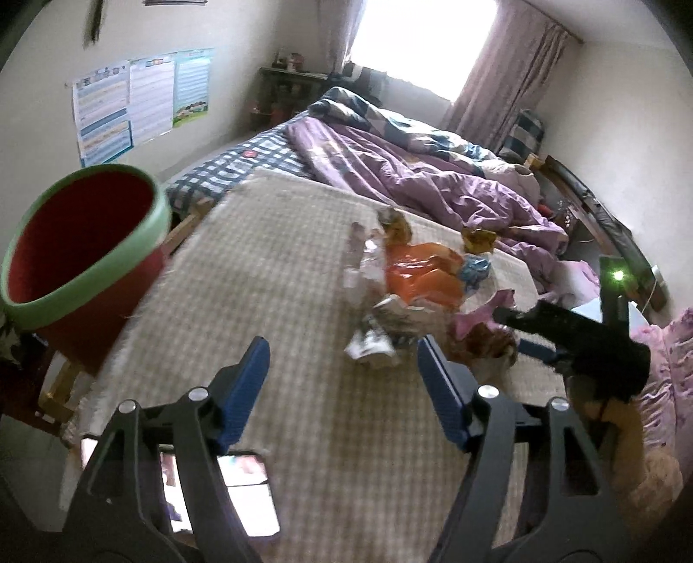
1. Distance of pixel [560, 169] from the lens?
About 1.510 meters.
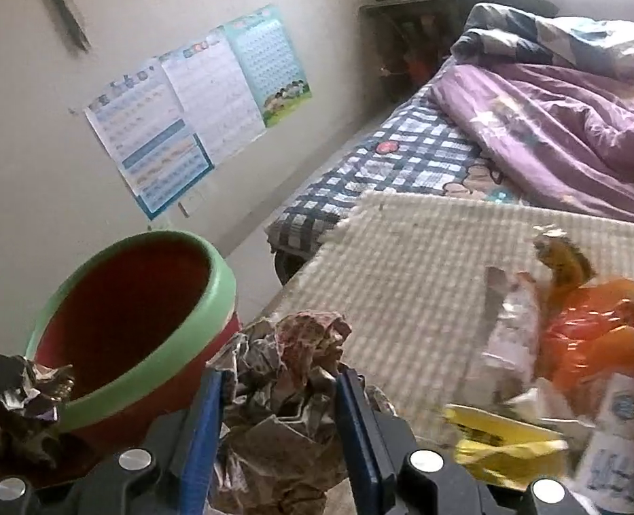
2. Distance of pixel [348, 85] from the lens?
About 2.420 meters.
